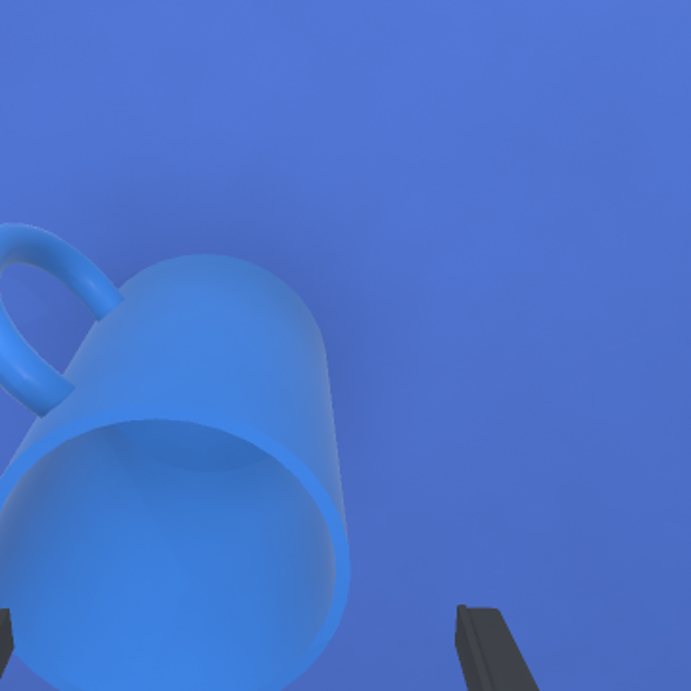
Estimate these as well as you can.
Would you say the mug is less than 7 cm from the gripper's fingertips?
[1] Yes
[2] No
[2] No
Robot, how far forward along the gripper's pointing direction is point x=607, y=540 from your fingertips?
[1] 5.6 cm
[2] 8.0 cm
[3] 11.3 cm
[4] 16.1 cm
[3] 11.3 cm
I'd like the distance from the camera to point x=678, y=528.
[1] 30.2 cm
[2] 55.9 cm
[1] 30.2 cm
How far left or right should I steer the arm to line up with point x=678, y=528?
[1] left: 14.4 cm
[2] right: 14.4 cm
[2] right: 14.4 cm
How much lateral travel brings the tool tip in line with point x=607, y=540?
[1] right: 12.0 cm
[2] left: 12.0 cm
[1] right: 12.0 cm
